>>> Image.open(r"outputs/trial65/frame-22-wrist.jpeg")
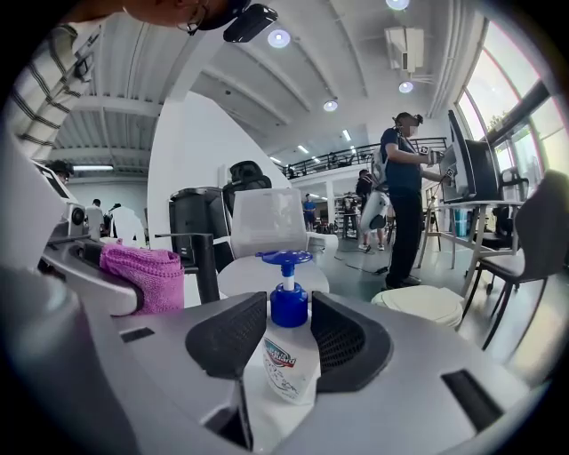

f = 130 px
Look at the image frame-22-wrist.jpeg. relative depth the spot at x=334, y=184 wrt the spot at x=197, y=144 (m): 3.39
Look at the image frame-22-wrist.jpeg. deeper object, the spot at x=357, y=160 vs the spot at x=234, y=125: spot at x=357, y=160
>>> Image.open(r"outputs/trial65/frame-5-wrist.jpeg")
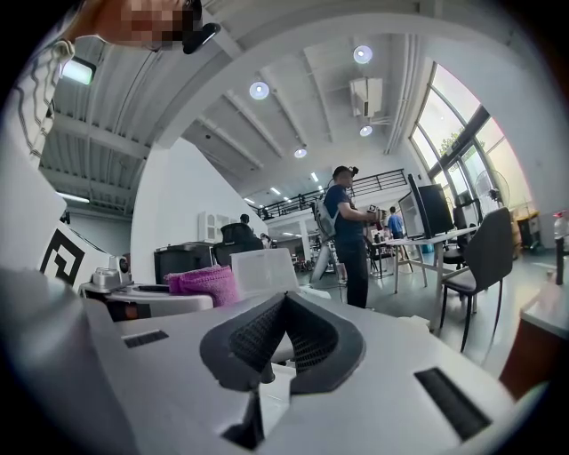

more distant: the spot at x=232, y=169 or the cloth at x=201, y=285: spot at x=232, y=169
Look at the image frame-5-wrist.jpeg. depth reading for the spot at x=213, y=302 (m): 0.12
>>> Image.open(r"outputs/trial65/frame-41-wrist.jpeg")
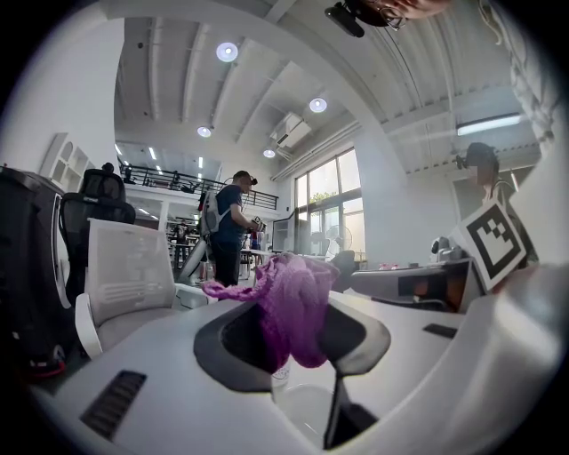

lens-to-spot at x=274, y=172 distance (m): 6.78
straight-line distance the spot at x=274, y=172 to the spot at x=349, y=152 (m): 3.87
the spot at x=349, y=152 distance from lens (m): 4.25
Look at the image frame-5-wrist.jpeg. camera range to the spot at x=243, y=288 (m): 0.84
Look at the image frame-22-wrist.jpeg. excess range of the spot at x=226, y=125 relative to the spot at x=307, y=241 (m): 1.73
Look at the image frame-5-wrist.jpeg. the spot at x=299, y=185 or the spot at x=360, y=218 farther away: spot at x=299, y=185
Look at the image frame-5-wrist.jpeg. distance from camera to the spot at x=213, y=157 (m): 5.17
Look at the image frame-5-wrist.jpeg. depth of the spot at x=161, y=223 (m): 1.72
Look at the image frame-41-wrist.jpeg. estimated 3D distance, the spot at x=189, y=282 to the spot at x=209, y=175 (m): 5.71
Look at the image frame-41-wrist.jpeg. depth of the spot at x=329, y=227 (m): 4.64
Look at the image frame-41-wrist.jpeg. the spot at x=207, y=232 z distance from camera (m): 1.09
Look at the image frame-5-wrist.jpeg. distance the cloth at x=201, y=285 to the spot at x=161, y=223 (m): 2.50
